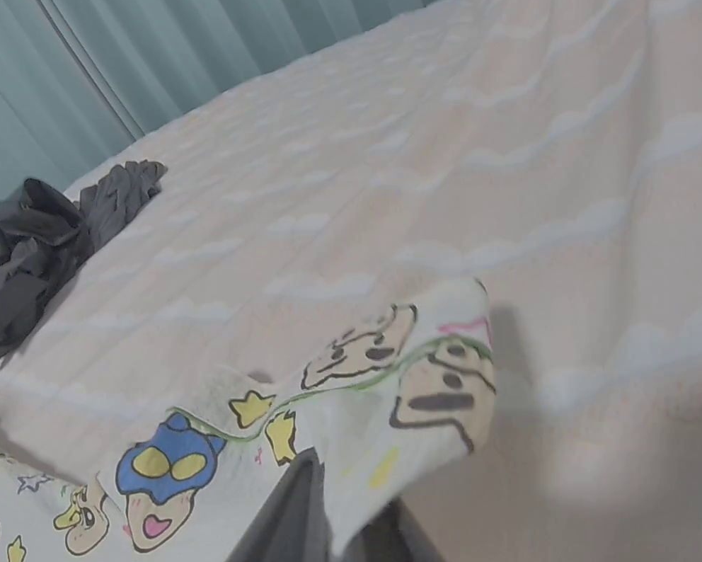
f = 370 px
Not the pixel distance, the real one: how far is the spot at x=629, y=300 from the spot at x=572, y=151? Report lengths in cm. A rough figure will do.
10 cm
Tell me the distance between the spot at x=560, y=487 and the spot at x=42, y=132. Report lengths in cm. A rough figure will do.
205 cm
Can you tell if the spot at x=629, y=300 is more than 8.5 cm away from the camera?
Yes
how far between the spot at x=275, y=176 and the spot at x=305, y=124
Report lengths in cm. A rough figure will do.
13 cm
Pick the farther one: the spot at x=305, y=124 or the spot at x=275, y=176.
The spot at x=305, y=124
